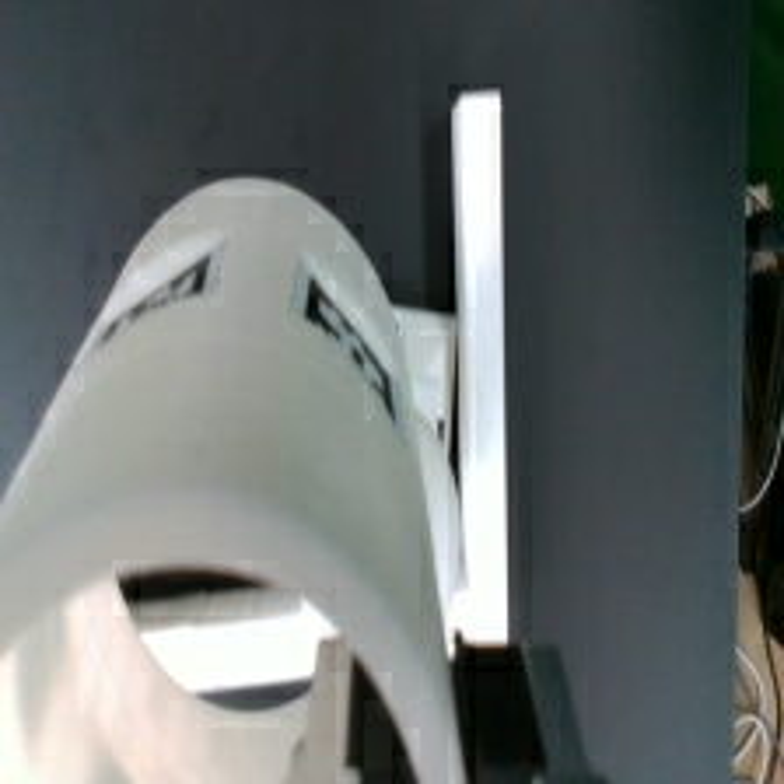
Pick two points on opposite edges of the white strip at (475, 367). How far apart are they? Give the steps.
Physical size ≈ 2.2 cm
Edges: (459, 367), (501, 367)
Apparent size = 501 - 459 = 42 px
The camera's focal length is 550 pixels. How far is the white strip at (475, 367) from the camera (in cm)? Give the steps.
Distance = focal length * physical size / apparent size = 550 * 2.2 / 42 = 28.8 cm
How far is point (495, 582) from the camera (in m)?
0.302
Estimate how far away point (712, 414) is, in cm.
33.2
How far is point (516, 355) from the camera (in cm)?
32.4
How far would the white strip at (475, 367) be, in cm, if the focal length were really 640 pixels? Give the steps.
Distance = focal length * physical size / apparent size = 640 * 2.2 / 42 = 33.5 cm
